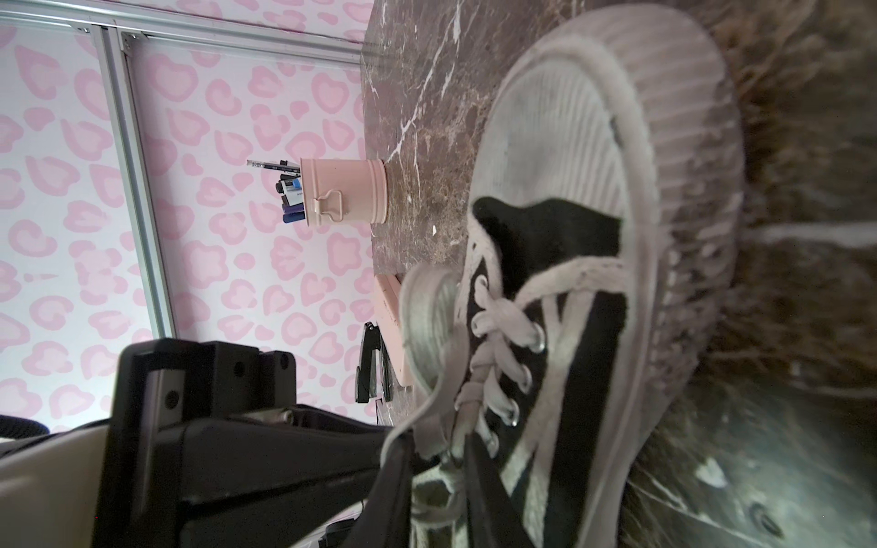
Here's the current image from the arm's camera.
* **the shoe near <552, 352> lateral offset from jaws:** Right: 3.3 cm.
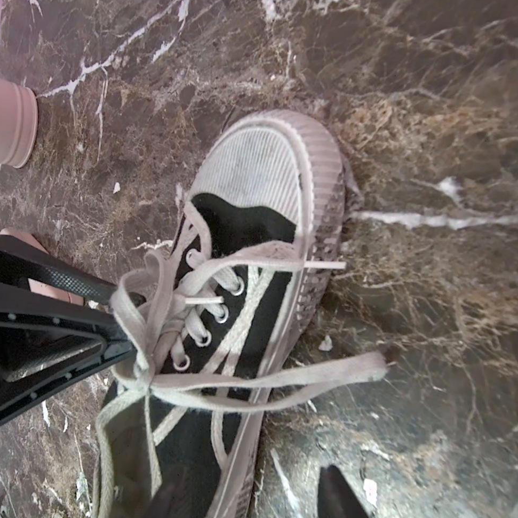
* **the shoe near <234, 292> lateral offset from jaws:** Left: 0.7 cm.
